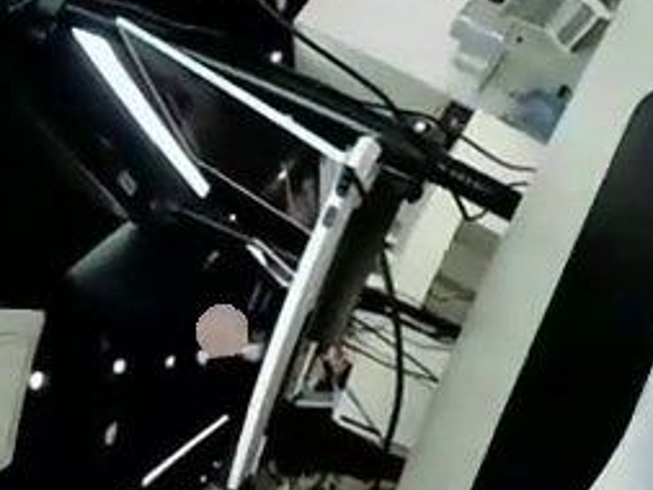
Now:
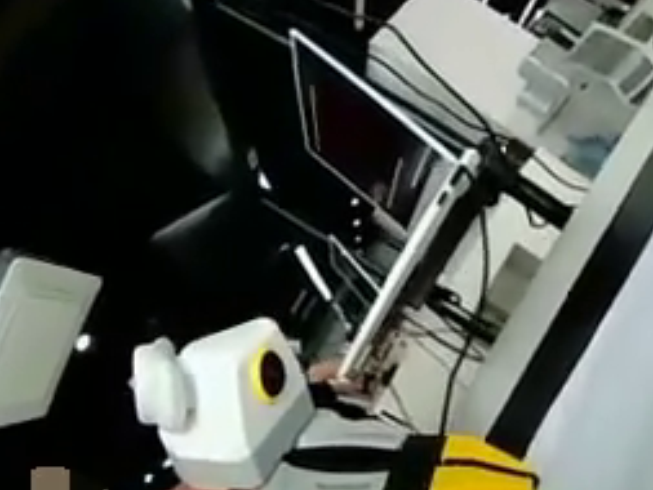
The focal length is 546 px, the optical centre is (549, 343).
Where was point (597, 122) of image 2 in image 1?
[538, 75]
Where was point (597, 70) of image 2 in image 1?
[533, 22]
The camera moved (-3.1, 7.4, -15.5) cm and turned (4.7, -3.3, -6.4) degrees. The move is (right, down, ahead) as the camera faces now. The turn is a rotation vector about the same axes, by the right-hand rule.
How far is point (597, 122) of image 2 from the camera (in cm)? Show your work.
In image 1: (538, 75)
Lens distortion: too large to triangulate
Depth ≈ 365.0 cm
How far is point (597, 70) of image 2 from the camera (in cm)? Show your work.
In image 1: (533, 22)
Lens distortion: too large to triangulate
Depth ≈ 315.8 cm
